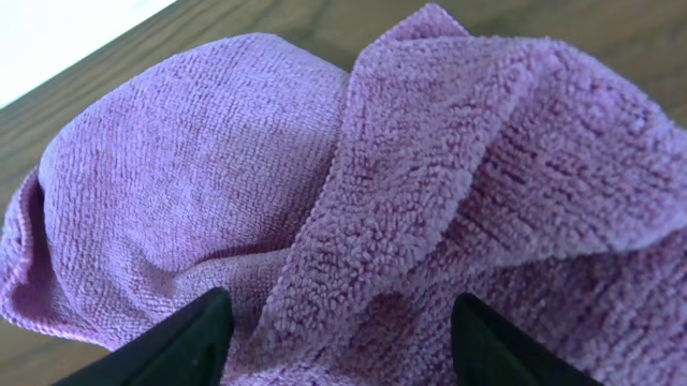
Relative to my gripper, is the cloth at 468,167 on the left or the right?
A: left B: right
-> B
How far in the gripper's pointing direction does the cloth at 468,167 lie beyond the fingertips in centimetres?
-> 0.5 cm
